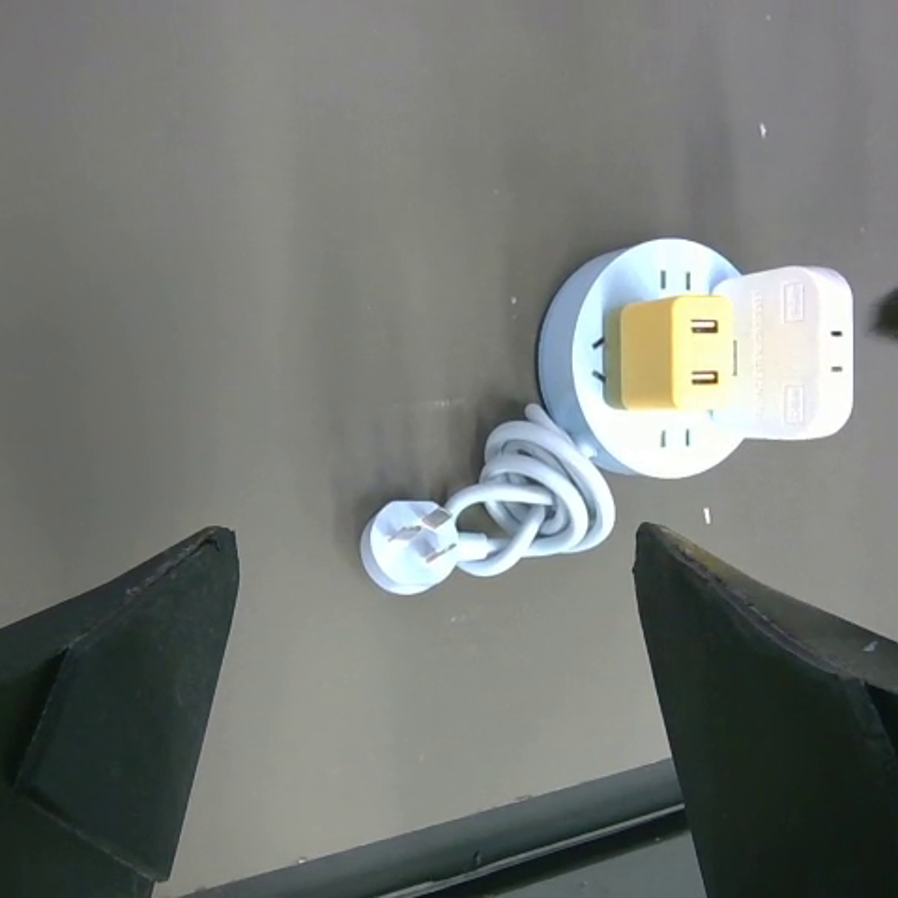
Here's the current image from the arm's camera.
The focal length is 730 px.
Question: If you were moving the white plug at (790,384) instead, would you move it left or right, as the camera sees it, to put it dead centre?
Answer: Left.

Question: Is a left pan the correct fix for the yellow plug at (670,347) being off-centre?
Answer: No.

